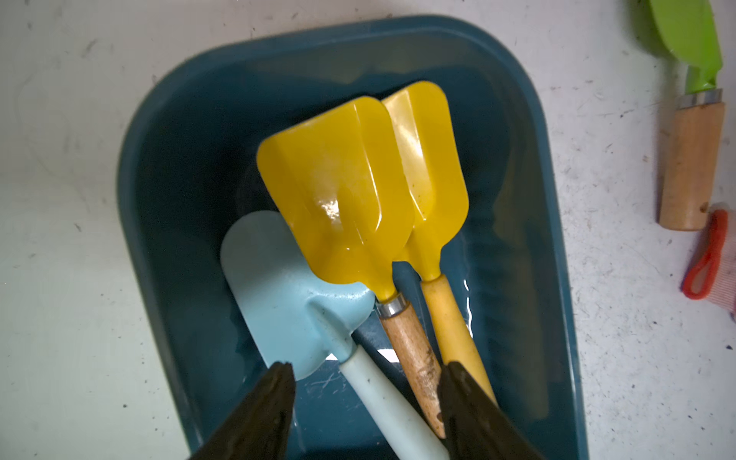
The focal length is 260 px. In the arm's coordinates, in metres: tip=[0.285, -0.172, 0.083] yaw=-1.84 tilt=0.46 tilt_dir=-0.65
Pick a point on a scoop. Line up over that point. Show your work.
Scoop: pixel (328, 163)
Spot straight below the gripper: (348, 313)
Offset right in the image ≈ -0.012 m
Offset up in the image ≈ 0.079 m
Image right, in the arm's axes = (cos(yaw), sin(yaw)) = (cos(-1.84), sin(-1.84)) = (-0.266, -0.964)
Image up, in the arm's axes = (-sin(yaw), cos(yaw)) = (0.964, -0.266)
Move = offset right * image right + offset up * image up = -0.012 * (-0.266, -0.964) + 0.079 * (0.964, -0.266) = (0.079, -0.009) m
Goal = tip + move = (0.285, -0.172) + (0.079, -0.009) = (0.364, -0.181) m
Distance to move = sqrt(0.079^2 + (-0.009)^2) = 0.080 m
Lined up before the move (within 0.02 m)? 0.080 >= 0.02, so no
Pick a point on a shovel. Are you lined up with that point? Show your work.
Shovel: pixel (303, 315)
Spot straight below the gripper: (348, 313)
Offset right in the image ≈ -0.027 m
Offset up in the image ≈ 0.000 m
Image right, in the arm's axes = (cos(yaw), sin(yaw)) = (cos(-1.84), sin(-1.84)) = (-0.266, -0.964)
Image up, in the arm's axes = (-sin(yaw), cos(yaw)) = (0.964, -0.266)
Move = offset right * image right + offset up * image up = -0.027 * (-0.266, -0.964) + 0.000 * (0.964, -0.266) = (0.007, 0.026) m
Goal = tip + move = (0.285, -0.172) + (0.007, 0.026) = (0.292, -0.146) m
Distance to move = sqrt(0.007^2 + 0.026^2) = 0.027 m
Lined up (within 0.02 m)? 0.027 >= 0.02, so no
